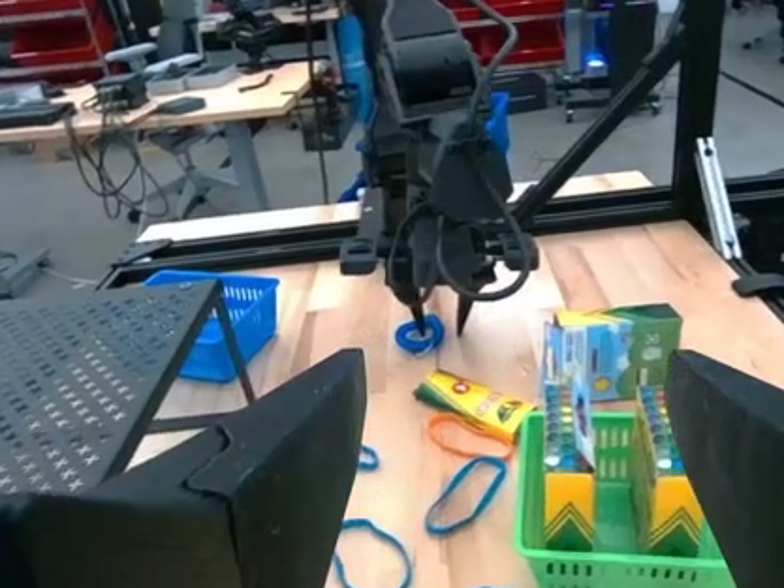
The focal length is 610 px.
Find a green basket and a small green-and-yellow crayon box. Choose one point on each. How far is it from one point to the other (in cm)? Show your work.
Green basket: pixel (608, 573), depth ≈ 33.5 cm
Small green-and-yellow crayon box: pixel (668, 508), depth ≈ 32.5 cm
Gap in the image plane ≈ 5.0 cm
Depth gap = 33.5 - 32.5 = 1.0 cm
Straight-line distance = √(gap in the image plane² + depth gap²) = √(5.0² + 1.0²) = 5.1 cm
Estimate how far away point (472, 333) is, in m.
0.61
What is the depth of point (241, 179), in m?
2.25
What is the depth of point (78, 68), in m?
3.67
